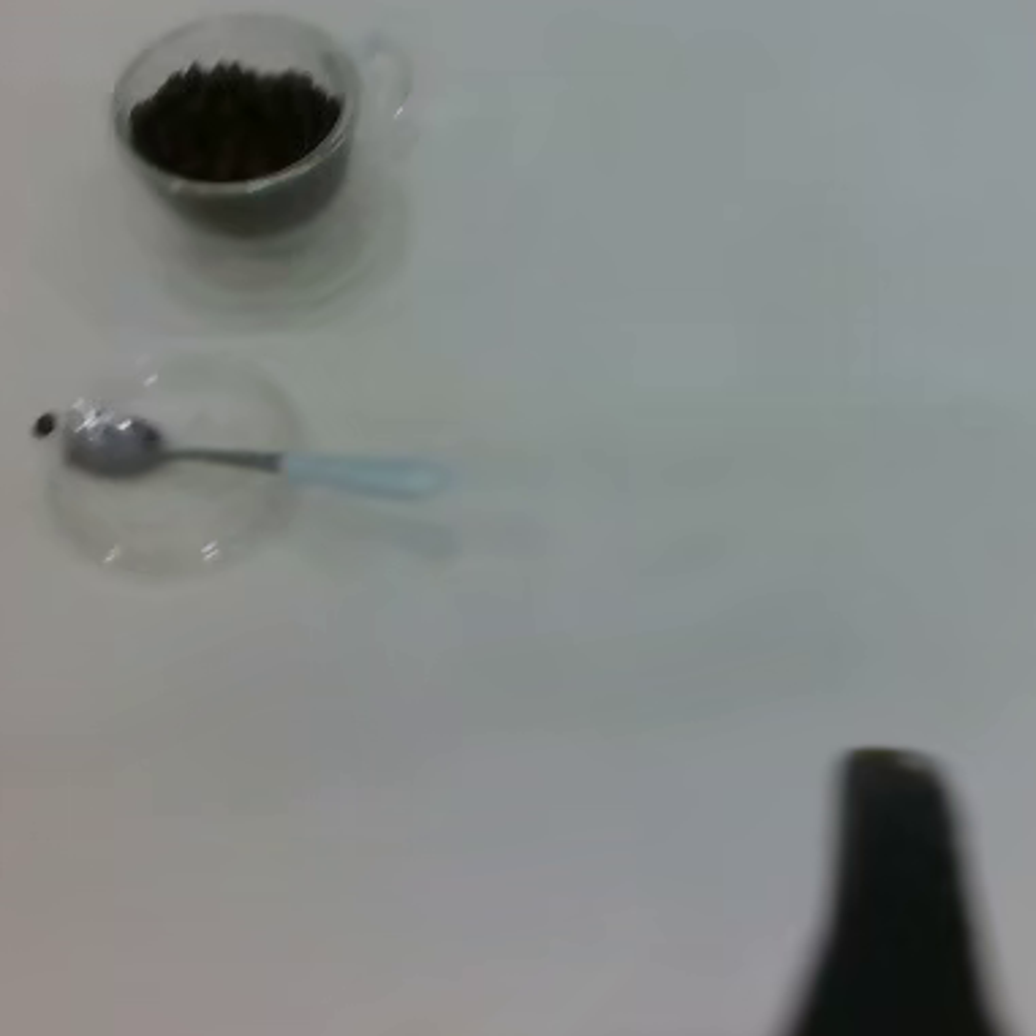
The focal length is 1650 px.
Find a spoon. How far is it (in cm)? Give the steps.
Position in the image: (112, 444)
Edges: (61, 435), (428, 495)
Size in pixels = sqrt((428 - 61)**2 + (495 - 435)**2) = 372 px
Real size ~ 13.0 cm
Distance = focal length * real size / size in pixels = 1650 * 13.0 / 372 = 57.7 cm
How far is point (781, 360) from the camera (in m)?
0.609
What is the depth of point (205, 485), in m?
0.577
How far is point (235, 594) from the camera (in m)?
0.554
